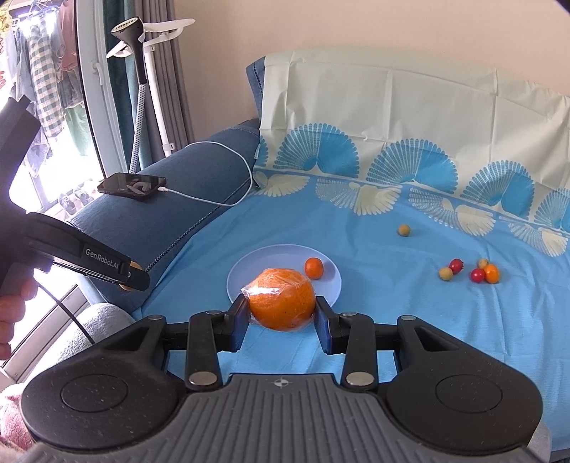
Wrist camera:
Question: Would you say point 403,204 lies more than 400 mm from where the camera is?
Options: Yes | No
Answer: Yes

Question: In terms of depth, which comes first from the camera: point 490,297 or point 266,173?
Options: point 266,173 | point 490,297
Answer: point 490,297

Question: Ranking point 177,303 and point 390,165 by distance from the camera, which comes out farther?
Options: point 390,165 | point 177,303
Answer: point 390,165

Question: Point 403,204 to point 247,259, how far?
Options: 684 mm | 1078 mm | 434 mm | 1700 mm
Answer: 434 mm

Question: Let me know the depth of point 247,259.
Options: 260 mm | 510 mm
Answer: 510 mm

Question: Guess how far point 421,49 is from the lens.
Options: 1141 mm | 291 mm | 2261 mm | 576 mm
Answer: 576 mm

